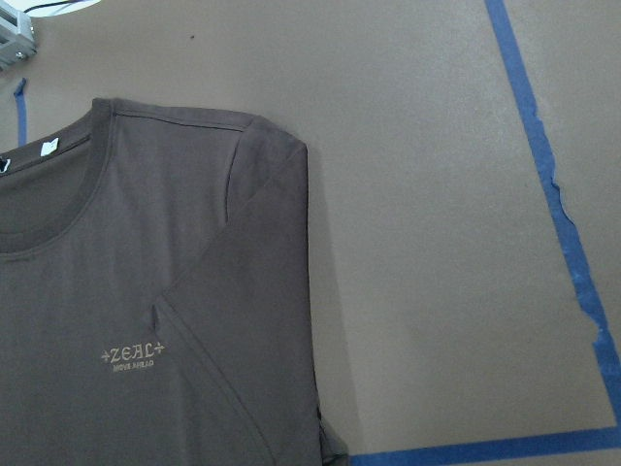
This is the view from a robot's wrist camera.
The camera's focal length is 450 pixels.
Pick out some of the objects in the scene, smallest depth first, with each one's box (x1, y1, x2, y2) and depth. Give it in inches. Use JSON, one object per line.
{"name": "blue tape", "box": [486, 0, 621, 425], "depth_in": 9.6}
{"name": "dark gray t-shirt", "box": [0, 99, 322, 466], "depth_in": 12.8}
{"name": "blue tape", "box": [14, 79, 27, 146], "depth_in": 16.3}

